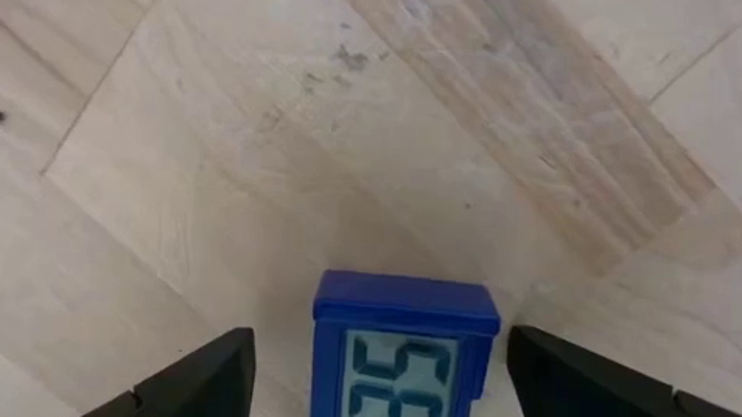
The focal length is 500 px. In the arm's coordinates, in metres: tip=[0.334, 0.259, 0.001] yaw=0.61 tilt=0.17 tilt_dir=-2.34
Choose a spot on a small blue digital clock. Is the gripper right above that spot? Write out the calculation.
Small blue digital clock: pixel (402, 399)
Where the gripper would land: (381, 345)
Offset right in the image ≈ 0.005 m
Offset up in the image ≈ -0.001 m
Image right, in the arm's axes = (cos(yaw), sin(yaw)) = (cos(0.61), sin(0.61)) = (0.820, 0.573)
Image up, in the arm's axes = (-sin(yaw), cos(yaw)) = (-0.573, 0.820)
Move = offset right × image right + offset up × image up = 0.005 × (0.820, 0.573) + (-0.001) × (-0.573, 0.820) = (0.005, 0.002) m
Goal = tip + move = (0.334, 0.259) + (0.005, 0.002) = (0.339, 0.261) m
Length of the move = √(0.005² + 0.002²) = 0.005 m
Lined up (within 0.02 m)? 0.005 < 0.02, so yes
